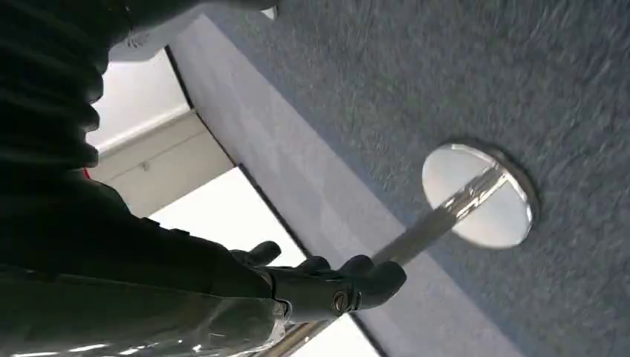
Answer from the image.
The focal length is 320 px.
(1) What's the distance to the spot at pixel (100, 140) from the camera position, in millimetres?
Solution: ~4598 mm
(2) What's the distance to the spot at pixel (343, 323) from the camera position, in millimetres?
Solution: ~2942 mm
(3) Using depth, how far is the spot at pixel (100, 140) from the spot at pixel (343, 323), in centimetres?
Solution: ~418.7 cm
